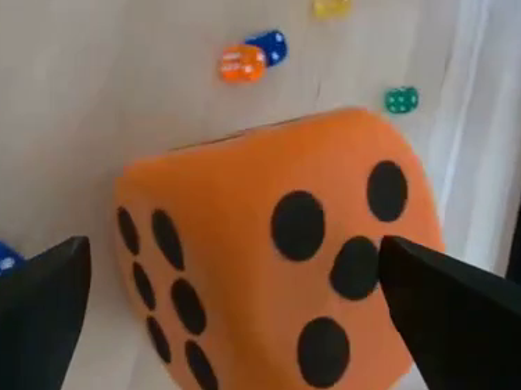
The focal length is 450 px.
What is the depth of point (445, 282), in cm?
8.3
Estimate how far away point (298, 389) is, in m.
0.111
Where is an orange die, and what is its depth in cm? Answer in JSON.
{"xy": [243, 62], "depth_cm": 18.4}
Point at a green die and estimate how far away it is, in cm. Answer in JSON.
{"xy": [402, 97], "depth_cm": 26.3}
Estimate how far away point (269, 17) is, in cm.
20.4
